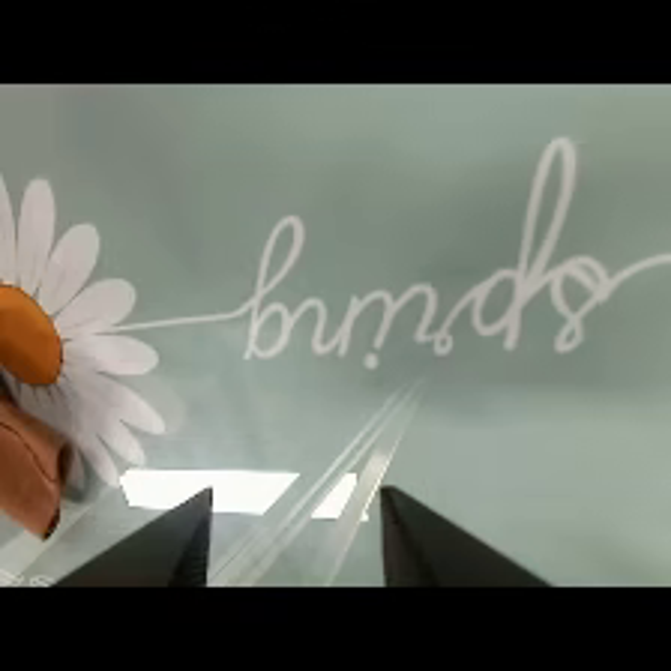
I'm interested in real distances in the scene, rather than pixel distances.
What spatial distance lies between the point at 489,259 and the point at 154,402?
4.87 inches

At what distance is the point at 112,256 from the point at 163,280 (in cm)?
2.0

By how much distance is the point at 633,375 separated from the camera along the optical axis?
0.508 ft

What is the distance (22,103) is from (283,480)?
0.458 feet

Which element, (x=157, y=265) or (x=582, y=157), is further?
(x=157, y=265)

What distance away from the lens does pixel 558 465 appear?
173 millimetres

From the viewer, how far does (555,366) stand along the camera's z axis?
0.16 m

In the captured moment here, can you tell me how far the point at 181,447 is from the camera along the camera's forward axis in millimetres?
237

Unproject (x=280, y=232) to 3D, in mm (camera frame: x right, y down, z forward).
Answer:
(-3, -37, 181)

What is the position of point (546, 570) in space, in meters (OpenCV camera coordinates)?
(0.070, 0.054, 0.189)

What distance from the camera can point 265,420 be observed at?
0.700ft

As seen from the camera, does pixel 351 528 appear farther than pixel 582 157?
Yes

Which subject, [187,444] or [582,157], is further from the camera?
[187,444]

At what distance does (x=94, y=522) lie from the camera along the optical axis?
0.922ft

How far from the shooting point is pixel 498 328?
164mm

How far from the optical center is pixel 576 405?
16.4 centimetres

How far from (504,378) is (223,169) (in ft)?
0.30

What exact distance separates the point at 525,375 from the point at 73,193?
0.14 m

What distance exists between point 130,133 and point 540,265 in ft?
0.38

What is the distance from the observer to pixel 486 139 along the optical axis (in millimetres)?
146

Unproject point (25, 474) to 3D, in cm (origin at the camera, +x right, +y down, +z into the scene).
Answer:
(-9.9, 3.8, 25.5)
